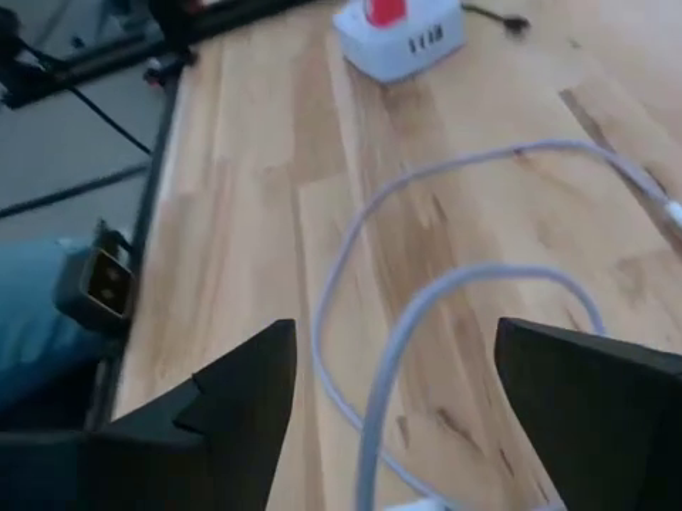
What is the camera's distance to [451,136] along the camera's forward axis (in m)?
0.382

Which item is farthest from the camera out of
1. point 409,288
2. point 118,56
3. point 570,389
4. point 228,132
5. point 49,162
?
point 49,162

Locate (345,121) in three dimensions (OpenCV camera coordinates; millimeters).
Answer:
(5, -129, 442)

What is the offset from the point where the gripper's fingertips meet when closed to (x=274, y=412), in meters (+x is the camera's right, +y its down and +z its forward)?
(-0.024, 0.010, -0.025)

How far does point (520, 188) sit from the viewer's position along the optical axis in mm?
323

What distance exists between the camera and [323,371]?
268 millimetres

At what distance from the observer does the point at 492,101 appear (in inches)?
15.64

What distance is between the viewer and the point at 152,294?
352mm

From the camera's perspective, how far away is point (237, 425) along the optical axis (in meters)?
0.065

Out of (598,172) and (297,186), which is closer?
(598,172)

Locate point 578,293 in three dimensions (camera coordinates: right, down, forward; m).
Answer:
(0.135, 0.021, 0.258)

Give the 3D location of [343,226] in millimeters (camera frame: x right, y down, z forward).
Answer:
(2, -22, 350)

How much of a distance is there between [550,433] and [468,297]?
0.648 ft

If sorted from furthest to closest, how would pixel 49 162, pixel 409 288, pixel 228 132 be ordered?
1. pixel 49 162
2. pixel 228 132
3. pixel 409 288

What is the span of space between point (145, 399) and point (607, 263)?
29.1 centimetres

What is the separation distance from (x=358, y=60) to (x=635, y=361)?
1.451 feet

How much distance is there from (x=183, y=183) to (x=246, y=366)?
0.405 m

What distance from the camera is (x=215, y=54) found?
631mm

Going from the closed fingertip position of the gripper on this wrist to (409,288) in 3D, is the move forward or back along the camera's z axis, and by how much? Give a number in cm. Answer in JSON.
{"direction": "forward", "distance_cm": 18.4}

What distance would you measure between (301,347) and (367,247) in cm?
8.7

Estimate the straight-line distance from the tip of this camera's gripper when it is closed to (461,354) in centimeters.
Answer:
15.9

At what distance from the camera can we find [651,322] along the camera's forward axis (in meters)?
0.235

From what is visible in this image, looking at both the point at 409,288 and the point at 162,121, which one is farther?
the point at 162,121

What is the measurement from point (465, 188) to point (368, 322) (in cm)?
13.1

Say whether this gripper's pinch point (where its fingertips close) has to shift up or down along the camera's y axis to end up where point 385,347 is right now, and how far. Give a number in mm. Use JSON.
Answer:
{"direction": "down", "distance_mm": 34}

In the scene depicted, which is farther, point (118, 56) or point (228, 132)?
point (118, 56)

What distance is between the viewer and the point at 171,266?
14.66 inches
